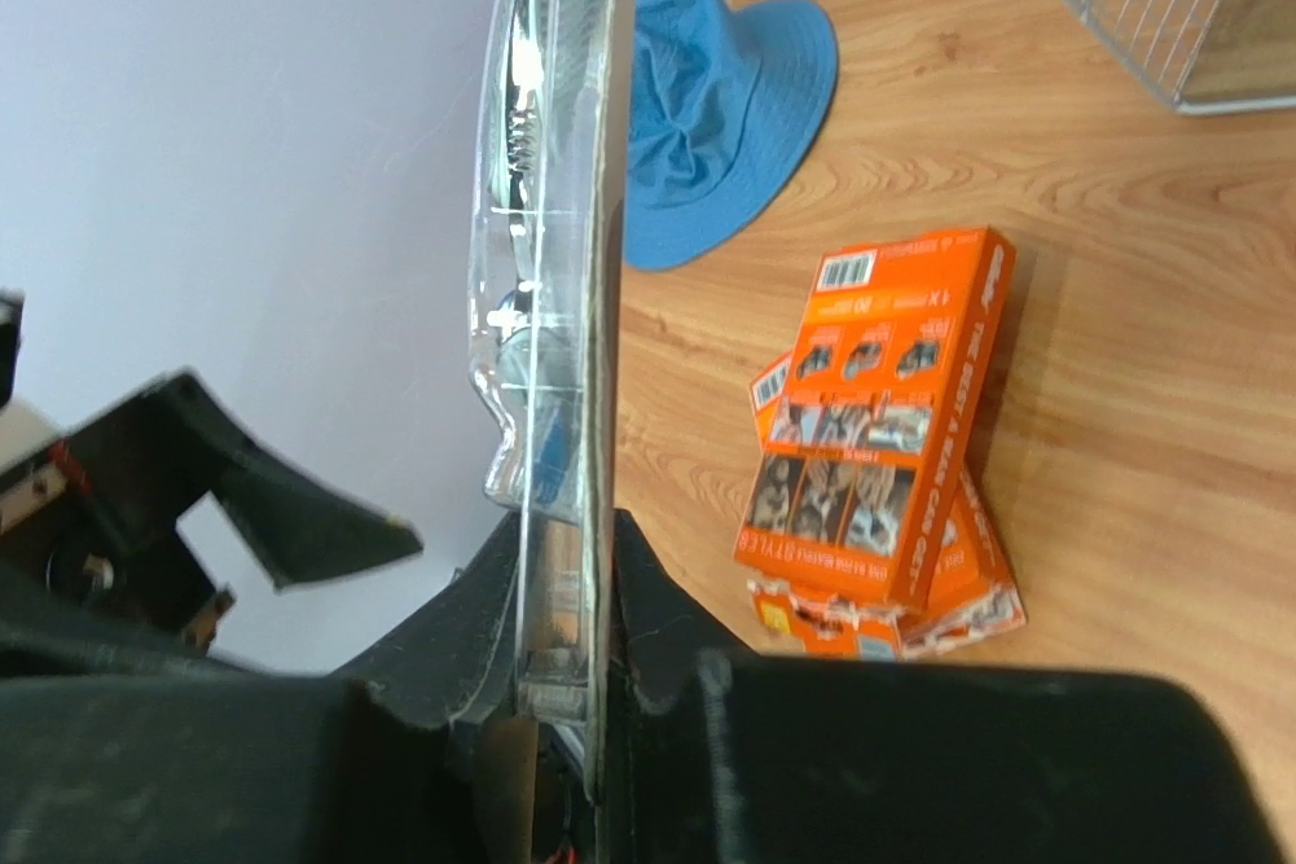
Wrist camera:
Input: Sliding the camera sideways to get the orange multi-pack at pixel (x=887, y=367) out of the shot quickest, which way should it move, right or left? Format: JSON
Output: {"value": "left"}
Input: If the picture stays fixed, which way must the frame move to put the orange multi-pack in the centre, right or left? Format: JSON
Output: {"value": "right"}
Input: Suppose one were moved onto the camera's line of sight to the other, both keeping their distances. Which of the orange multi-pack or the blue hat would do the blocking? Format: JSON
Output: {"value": "the orange multi-pack"}
